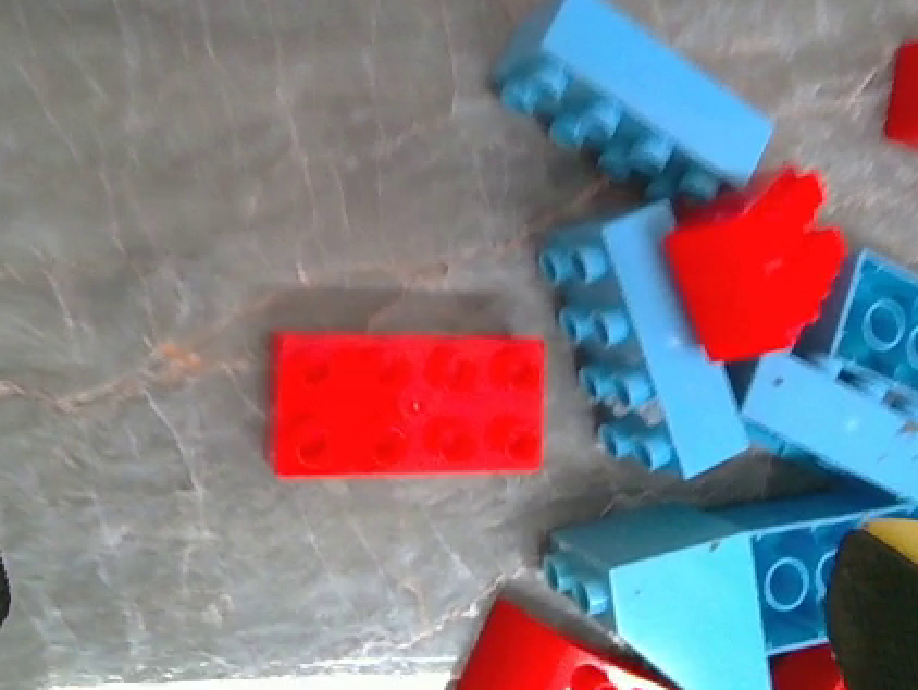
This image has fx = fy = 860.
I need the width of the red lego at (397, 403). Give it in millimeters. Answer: 31 millimeters.
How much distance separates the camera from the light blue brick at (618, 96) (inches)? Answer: 7.9 inches.
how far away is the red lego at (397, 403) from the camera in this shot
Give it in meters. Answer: 0.194 meters.
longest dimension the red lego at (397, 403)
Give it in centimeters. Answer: 6.4 centimeters.
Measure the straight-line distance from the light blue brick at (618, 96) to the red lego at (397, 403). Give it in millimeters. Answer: 88 millimeters.
